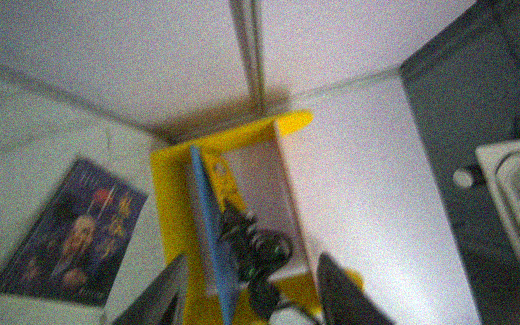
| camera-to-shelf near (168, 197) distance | 60.2 centimetres |
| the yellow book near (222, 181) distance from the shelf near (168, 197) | 18.2 centimetres |
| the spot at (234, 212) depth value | 54.6 centimetres |
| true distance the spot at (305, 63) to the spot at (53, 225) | 61.0 centimetres |
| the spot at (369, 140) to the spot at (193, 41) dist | 68.6 centimetres |
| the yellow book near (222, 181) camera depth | 61.9 centimetres |
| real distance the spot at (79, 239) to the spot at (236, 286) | 49.3 centimetres |
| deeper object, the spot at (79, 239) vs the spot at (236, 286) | the spot at (236, 286) |
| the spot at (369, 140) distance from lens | 71.1 centimetres |
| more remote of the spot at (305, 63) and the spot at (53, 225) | the spot at (305, 63) |
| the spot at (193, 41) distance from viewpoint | 33.9 centimetres |
